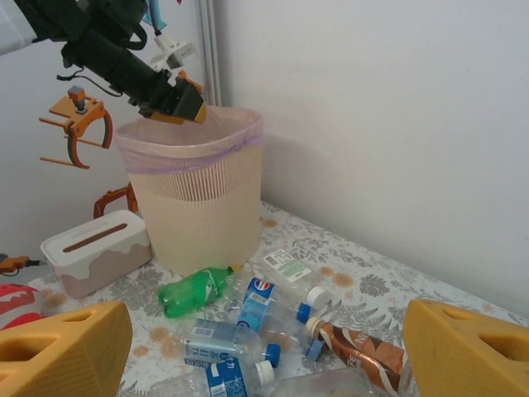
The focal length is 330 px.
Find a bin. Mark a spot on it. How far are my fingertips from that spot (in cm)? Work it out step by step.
Where the fingertips would meet: at (267, 316), depth ≈ 9.4 cm
Bin: at (198, 215), depth ≈ 57.5 cm
Forward = object depth - fingertip depth = 57.5 - 9.4 = 48.1 cm
Right of the fingertips ≈ -11.8 cm
Down from the fingertips ≈ -0.3 cm
Distance = √(forward² + right² + down²) = √(48.1² + (-11.8)² + (-0.3)²) = 49.5 cm
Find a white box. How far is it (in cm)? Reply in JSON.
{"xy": [95, 248], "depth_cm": 63.5}
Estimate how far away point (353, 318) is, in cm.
57.6
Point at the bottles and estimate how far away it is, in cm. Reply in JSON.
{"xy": [273, 310], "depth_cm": 52.5}
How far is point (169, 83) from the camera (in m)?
0.475
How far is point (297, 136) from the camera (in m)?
0.854
